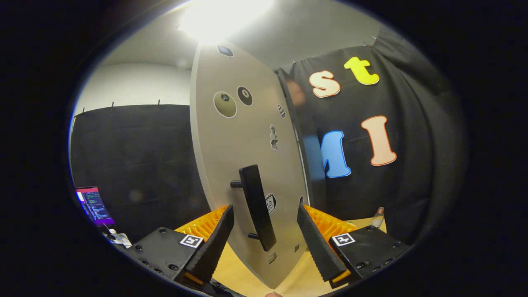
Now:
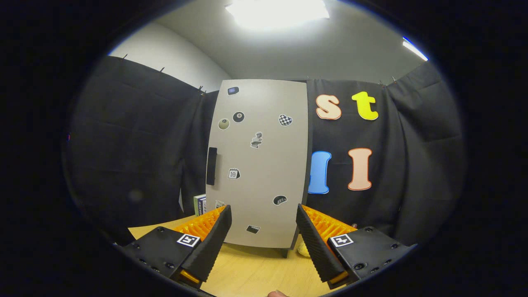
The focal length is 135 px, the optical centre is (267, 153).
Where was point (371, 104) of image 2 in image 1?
[366, 67]
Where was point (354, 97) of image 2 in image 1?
[347, 66]
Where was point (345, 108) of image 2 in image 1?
[341, 79]
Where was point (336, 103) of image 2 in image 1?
[331, 77]
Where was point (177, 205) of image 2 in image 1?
hidden
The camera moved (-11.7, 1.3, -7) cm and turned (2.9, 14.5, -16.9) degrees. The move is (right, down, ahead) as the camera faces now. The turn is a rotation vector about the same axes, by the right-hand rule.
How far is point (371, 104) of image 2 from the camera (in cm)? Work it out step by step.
In image 1: (366, 67)
Lens distortion: too large to triangulate
Depth by eye ≈ 64.6 cm
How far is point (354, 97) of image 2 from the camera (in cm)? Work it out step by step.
In image 1: (347, 66)
Lens distortion: too large to triangulate
Depth by eye ≈ 69.6 cm
